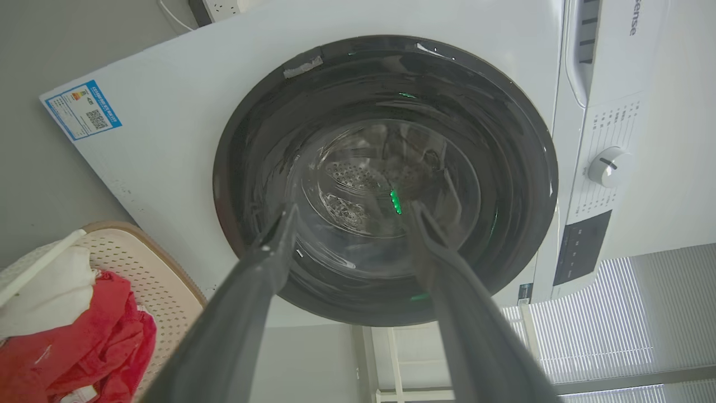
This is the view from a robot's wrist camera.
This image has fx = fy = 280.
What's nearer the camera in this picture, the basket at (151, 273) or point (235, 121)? Point (235, 121)
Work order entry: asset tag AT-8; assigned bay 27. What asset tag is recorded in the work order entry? The recorded asset tag is AT-8.
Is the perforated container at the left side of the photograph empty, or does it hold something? It holds red and white fabric items.
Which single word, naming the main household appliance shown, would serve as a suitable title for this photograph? Washer
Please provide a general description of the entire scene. Two gripper fingers extend towards the round, dark-rimmed door of a white front-loading washing machine, which appears turned on its side in the view. A beige basket containing red and white fabric is at the lower left. A control panel with a knob is on the right side of the machine, and a blue and white label is on its left.
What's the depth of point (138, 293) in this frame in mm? Around 476 mm
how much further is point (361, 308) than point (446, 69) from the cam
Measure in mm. Around 220 mm
